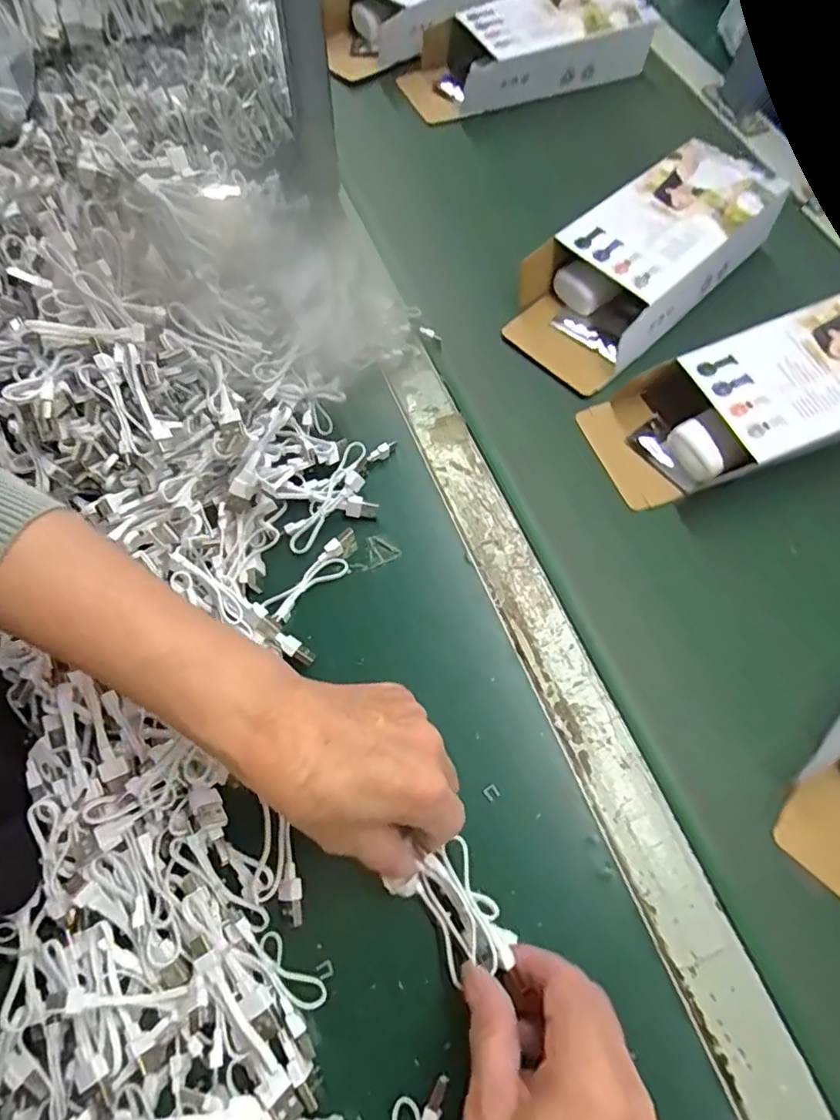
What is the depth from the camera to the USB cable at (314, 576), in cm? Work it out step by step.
Edges: (270, 619), (356, 539)
Actual span parallel to the image plane ≈ 7.6 cm
Span in the image = √((356 − 270)² + (619 − 539)²) = 117 px
Focal length ≈ 590 px
Distance = focal length × actual span / span in the image = 590 × 7.6 / 117 = 38.3 cm
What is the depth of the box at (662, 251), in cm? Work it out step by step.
Edges: (528, 357), (747, 159)
Actual span parallel to the image plane ≈ 24.3 cm
Span in the image = √((747 − 528)² + (357 − 159)²) = 295 px
Distance = focal length × actual span / span in the image = 590 × 24.3 / 295 = 48.6 cm
